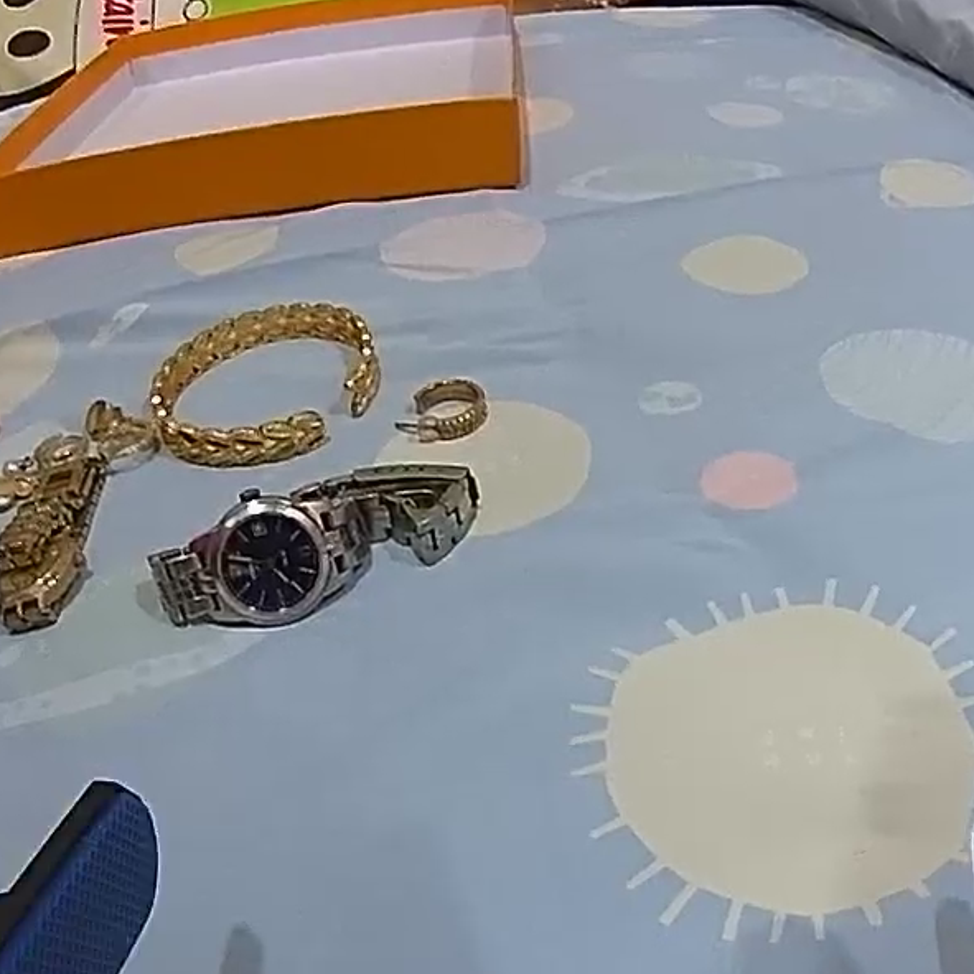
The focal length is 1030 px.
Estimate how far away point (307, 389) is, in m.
0.246
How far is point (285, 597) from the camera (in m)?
0.188
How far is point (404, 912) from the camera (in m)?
0.144
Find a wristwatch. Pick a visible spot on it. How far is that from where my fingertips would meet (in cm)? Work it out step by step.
Where the fingertips would meet: at (575, 793), depth ≈ 12.9 cm
Wristwatch: at (274, 557), depth ≈ 18.7 cm
Forward = object depth − fingertip depth = 18.7 − 12.9 = 5.8 cm
Right of the fingertips ≈ -5.6 cm
Down from the fingertips ≈ -2.8 cm
Straight-line distance = √(forward² + right² + down²) = √(5.8² + (-5.6)² + (-2.8)²) = 8.5 cm
